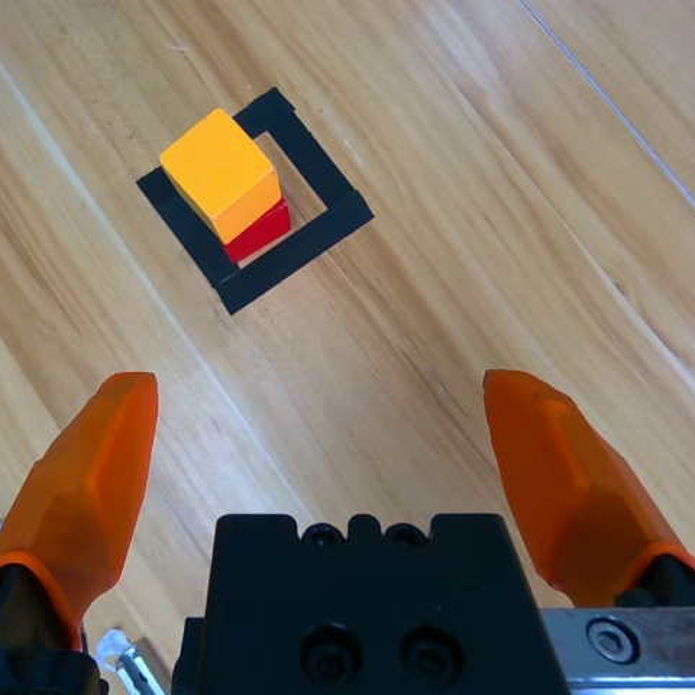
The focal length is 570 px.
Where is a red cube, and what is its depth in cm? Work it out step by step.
Position in the image: (262, 230)
Opposite edges: (231, 259), (289, 211)
Span in pixels = sqrt((289 - 231)**2 + (259 - 211)**2) = 75 px
Actual span ~ 4.3 cm
Depth = focal length * actual span / span in pixels = 570 * 4.3 / 75 = 32.7 cm
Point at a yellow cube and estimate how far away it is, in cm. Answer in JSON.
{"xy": [220, 174], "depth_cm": 25.7}
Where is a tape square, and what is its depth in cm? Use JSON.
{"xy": [323, 186], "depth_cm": 33.7}
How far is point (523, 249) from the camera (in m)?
0.328
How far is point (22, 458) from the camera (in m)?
0.327
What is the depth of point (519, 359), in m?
0.321
